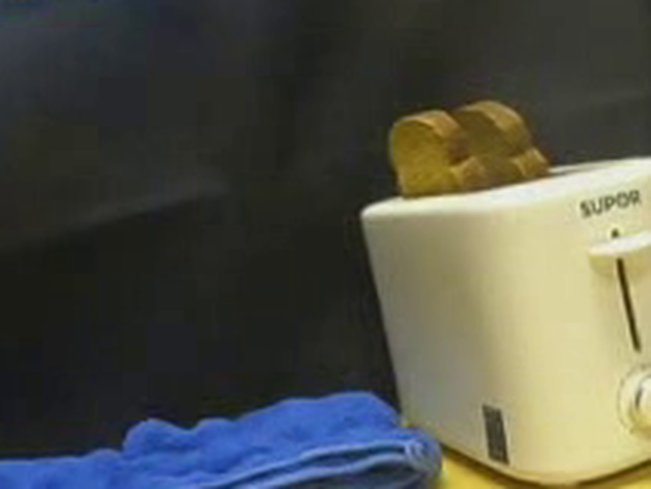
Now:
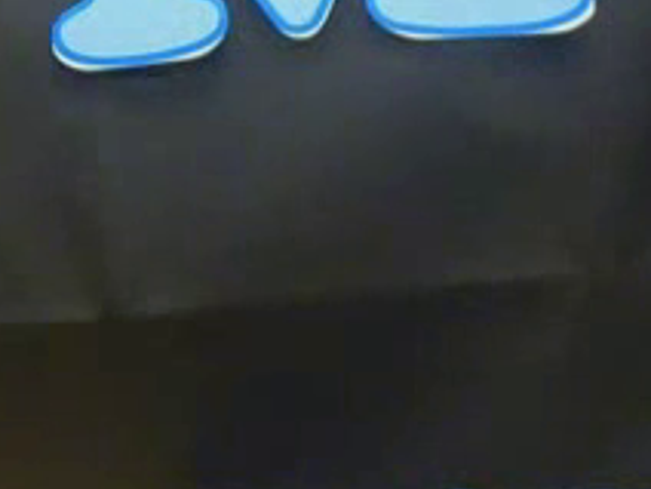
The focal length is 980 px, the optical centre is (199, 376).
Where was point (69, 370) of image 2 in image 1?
out of view
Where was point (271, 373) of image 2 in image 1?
out of view
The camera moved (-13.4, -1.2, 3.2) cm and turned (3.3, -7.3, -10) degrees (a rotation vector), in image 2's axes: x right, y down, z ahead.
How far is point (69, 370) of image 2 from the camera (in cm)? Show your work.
In image 1: out of view, so can't triangulate
Depth ≈ 67.5 cm
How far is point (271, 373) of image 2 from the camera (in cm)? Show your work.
In image 1: out of view, so can't triangulate
Depth ≈ 66.5 cm
